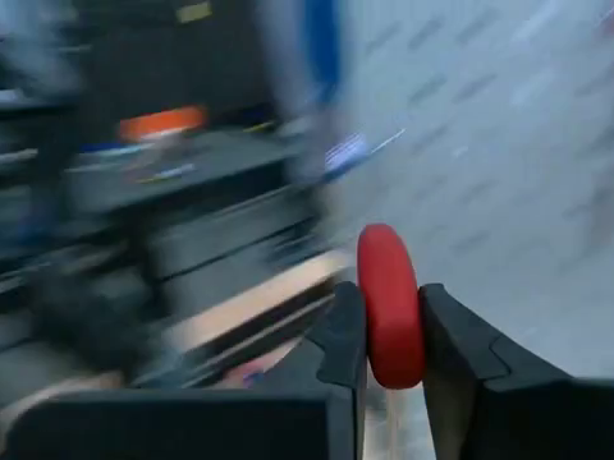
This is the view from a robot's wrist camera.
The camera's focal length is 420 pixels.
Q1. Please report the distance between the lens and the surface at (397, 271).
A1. Its depth is about 4.1 inches.

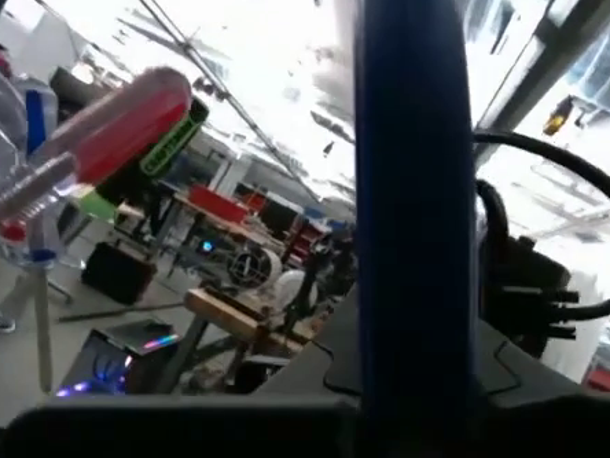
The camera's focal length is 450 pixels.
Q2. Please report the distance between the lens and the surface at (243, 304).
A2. Its depth is about 84.0 inches.

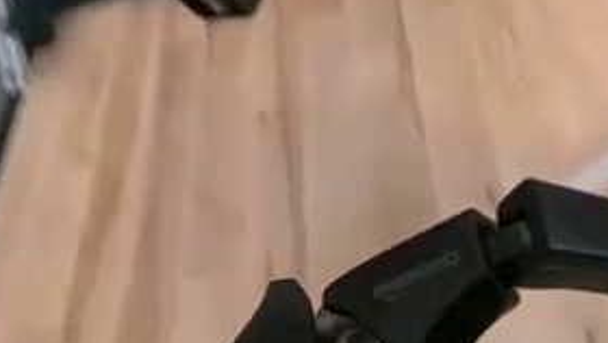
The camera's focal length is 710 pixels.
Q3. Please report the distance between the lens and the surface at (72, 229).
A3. Its depth is about 21.1 inches.

